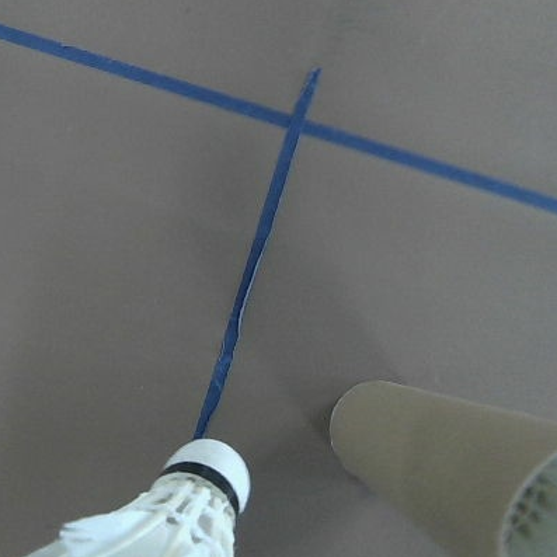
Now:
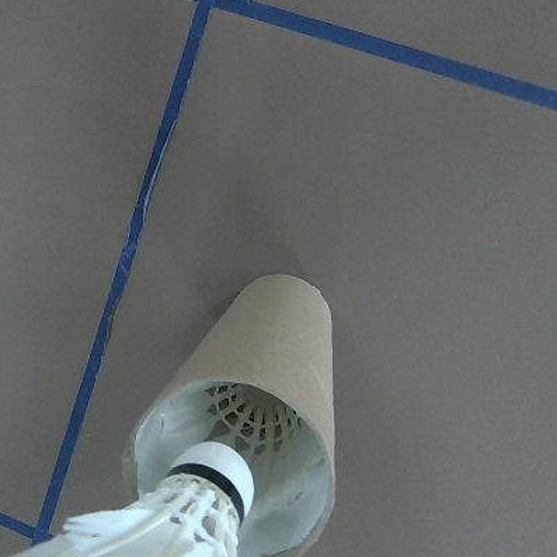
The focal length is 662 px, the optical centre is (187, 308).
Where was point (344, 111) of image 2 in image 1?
[425, 226]
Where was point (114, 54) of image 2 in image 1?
[205, 174]
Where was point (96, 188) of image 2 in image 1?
[187, 302]
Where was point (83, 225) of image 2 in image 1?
[173, 339]
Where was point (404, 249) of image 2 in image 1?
[490, 348]
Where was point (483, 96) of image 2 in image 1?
[541, 212]
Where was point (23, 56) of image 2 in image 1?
[110, 175]
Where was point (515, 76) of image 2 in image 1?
out of view
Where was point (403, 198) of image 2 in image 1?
[484, 302]
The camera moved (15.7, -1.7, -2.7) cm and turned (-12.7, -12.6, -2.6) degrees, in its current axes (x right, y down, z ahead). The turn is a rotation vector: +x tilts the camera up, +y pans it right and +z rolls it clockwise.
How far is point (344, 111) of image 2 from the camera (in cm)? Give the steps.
Same point in image 1: (425, 226)
Lens distortion: small
Corrected for the turn = (425, 226) rotated by (12.7, 12.6, 2.6) degrees = (635, 67)
Disparity in x = 635 - 344 = 291 px
Pixels from centre = 635 - 187 = 448 px
Depth = (focal length × move right - pixels from centre × move ahead) / disparity = (662 × 15.7 - 448 × (-2.7)) / 291 = (10393.4 - (-1209.6)) / 291 = 11603 / 291 = 39.9 cm
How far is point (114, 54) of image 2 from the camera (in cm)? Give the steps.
Same point in image 1: (205, 174)
Lens distortion: small
Corrected for the turn = (205, 174) rotated by (12.7, 12.6, 2.6) degrees = (372, 8)
Disparity in x = 372 - 114 = 258 px
Pixels from centre = 372 - 187 = 185 px
Depth = (focal length × move right - pixels from centre × move ahead) / disparity = (662 × 15.7 - 185 × (-2.7)) / 258 = (10393.4 - (-499.5)) / 258 = 10892.9 / 258 = 42.2 cm
